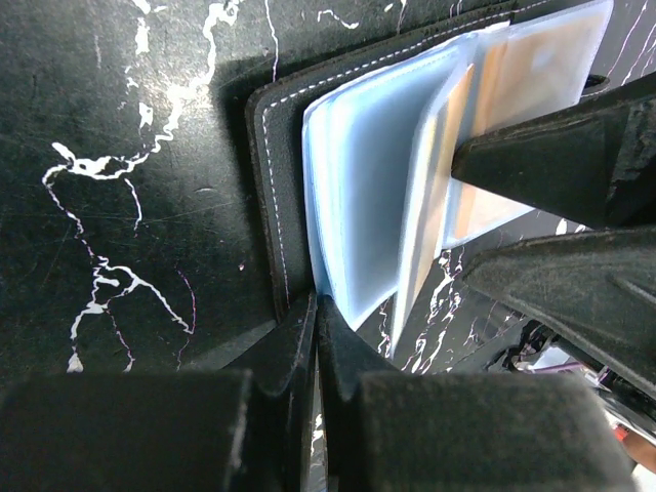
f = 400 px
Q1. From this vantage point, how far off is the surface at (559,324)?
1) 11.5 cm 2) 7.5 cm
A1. 1

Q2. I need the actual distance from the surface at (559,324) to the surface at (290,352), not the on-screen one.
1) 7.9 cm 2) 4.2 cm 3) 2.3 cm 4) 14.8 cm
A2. 1

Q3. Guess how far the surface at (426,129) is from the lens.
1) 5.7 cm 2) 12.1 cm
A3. 2

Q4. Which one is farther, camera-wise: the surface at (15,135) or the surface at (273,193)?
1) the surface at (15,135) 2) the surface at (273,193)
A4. 2

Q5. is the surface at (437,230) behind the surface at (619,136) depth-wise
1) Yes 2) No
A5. 1

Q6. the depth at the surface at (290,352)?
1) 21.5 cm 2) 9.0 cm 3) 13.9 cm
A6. 2

